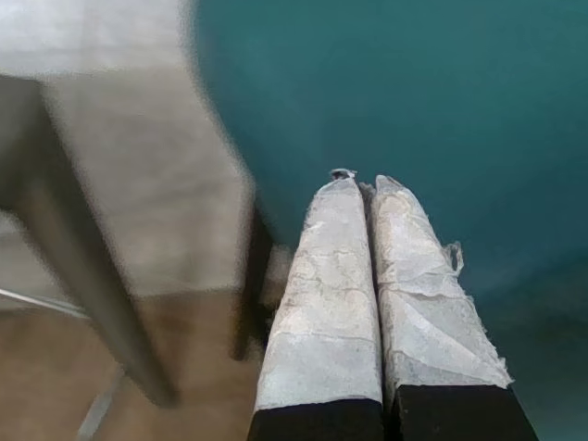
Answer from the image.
Query: What is the distance between the camera and the spot at (128,180)? Answer in inches.
Result: The distance between the lens and the spot at (128,180) is 41.1 inches.
Query: Is the distance from the camera to the spot at (7,136) smaller than the distance from the camera to the spot at (182,139)?
Result: yes
Query: Distance of the spot at (78,239) from the lens? Answer in inches.
Result: Relative to the camera, the spot at (78,239) sits at a depth of 18.5 inches.
Query: Compared with the spot at (300,157), is the spot at (67,9) closer to the camera?
Result: no
